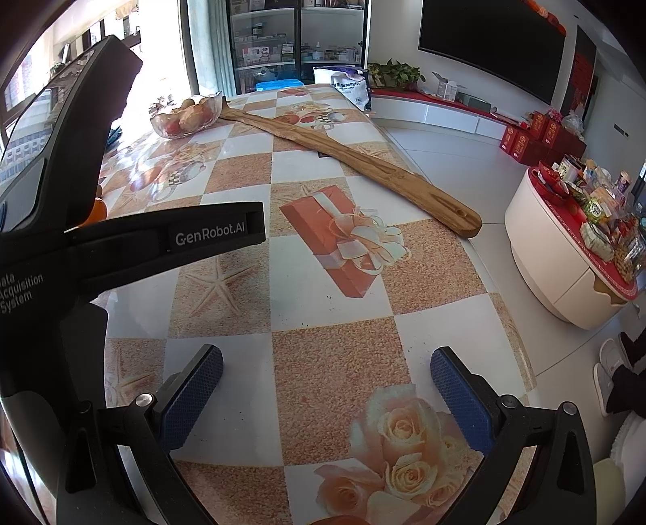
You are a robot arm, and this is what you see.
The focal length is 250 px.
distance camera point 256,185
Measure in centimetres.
19.8cm
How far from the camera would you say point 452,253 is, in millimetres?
147mm
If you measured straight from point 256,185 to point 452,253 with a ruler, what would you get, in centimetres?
16.3cm
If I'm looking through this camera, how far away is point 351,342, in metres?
0.118m
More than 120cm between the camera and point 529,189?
no
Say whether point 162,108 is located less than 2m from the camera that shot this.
yes
